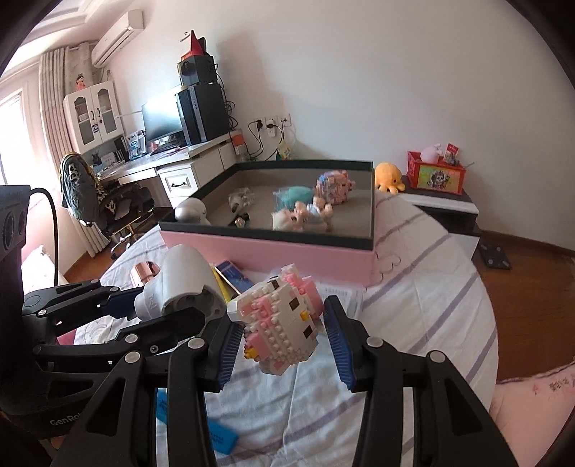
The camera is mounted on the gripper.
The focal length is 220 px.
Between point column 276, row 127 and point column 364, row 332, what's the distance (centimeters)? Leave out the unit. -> 144.4
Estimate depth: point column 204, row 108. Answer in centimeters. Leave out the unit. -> 106.2
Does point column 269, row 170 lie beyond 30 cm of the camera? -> yes
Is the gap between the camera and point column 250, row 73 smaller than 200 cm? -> yes
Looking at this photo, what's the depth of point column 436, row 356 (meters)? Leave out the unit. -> 0.061
